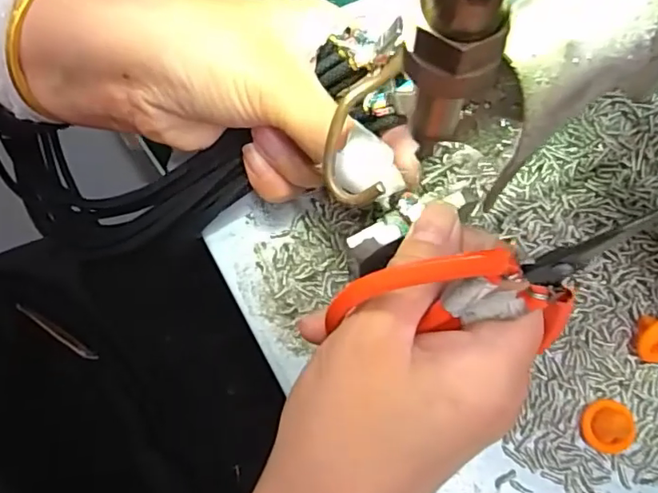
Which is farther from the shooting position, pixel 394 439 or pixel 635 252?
pixel 635 252

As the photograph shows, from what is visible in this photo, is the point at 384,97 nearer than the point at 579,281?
Yes

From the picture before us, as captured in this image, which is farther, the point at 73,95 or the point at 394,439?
the point at 73,95

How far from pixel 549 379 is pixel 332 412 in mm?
106

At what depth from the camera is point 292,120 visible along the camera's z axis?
182 millimetres

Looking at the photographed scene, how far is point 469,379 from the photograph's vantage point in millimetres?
153

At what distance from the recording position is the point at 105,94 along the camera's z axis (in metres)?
0.200

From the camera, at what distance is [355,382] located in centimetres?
15.8

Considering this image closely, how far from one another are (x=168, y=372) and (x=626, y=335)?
31.7 centimetres

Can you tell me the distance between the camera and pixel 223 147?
0.699 feet

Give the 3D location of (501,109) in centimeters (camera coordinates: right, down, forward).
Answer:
(5.1, -4.0, 16.0)

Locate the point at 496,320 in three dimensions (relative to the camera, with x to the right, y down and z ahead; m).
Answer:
(0.050, 0.022, 0.163)

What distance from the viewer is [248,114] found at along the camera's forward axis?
0.185 m

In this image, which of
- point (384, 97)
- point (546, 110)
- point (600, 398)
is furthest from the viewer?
point (600, 398)

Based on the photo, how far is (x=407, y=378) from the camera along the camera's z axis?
156 mm

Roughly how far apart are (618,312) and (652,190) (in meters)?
0.058

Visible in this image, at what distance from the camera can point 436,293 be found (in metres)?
0.171

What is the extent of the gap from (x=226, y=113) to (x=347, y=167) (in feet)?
0.147

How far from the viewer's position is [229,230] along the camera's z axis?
0.242 m

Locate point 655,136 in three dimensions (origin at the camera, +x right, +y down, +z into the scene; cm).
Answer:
(14.7, -5.0, 24.3)

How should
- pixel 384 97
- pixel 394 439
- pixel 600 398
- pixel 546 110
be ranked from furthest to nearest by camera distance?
pixel 600 398 → pixel 384 97 → pixel 394 439 → pixel 546 110

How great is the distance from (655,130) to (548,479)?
15.9cm

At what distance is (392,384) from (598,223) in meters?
0.133
